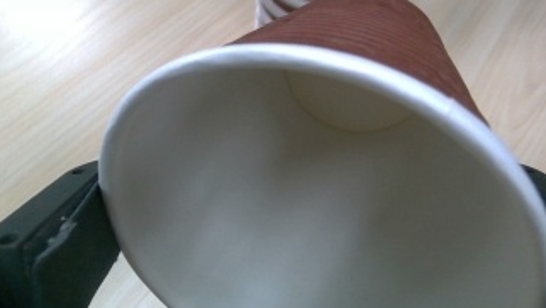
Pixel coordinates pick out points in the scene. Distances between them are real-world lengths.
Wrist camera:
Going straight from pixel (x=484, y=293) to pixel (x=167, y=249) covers 6.1 centimetres.
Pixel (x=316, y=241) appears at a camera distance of 9.3 centimetres.
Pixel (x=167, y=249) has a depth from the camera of 8.0 centimetres.
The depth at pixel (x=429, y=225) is 8.1 centimetres.
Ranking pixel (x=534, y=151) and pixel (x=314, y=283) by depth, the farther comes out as pixel (x=534, y=151).
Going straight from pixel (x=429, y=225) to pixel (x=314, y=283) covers 2.9 centimetres.
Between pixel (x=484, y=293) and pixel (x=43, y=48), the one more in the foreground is pixel (x=484, y=293).
